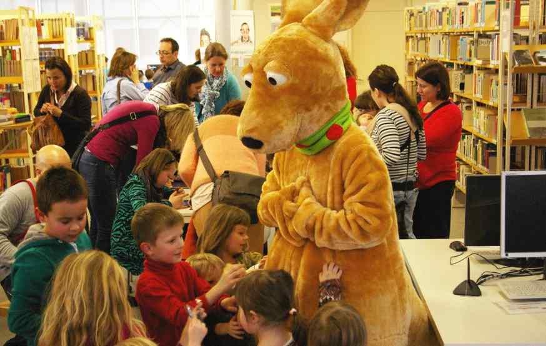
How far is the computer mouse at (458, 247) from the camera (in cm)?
368.6
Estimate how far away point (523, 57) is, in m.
4.984
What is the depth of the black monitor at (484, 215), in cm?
327.9
